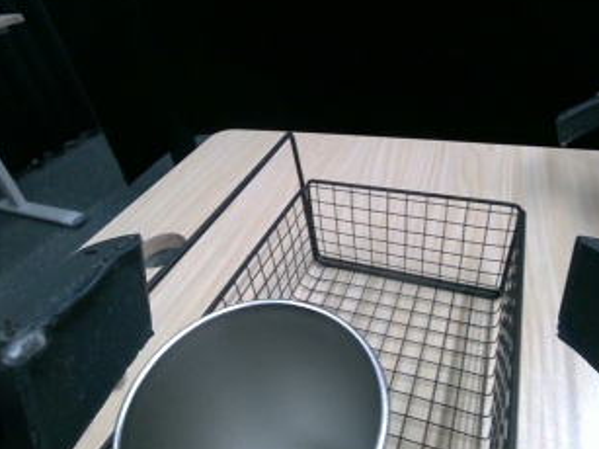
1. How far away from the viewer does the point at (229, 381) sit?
0.17 meters
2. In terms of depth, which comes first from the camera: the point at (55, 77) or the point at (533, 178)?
The point at (533, 178)
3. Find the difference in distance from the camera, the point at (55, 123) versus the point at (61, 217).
0.53 meters
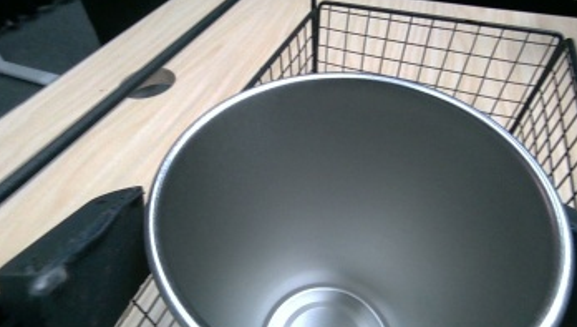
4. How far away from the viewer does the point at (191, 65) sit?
0.34 meters
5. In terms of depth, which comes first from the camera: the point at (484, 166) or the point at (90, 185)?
The point at (484, 166)
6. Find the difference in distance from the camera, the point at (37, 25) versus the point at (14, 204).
1.73 meters
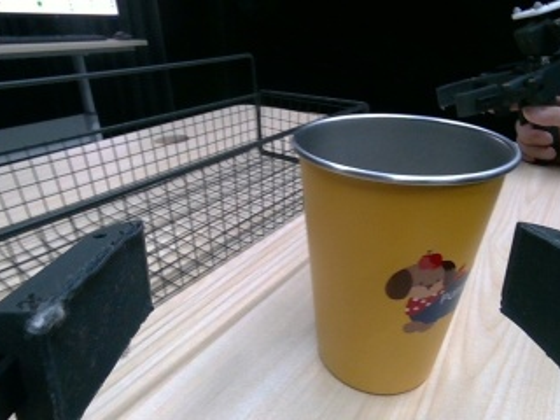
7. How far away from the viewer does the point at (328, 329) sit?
0.17 meters
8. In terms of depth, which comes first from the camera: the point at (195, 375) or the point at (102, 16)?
The point at (195, 375)
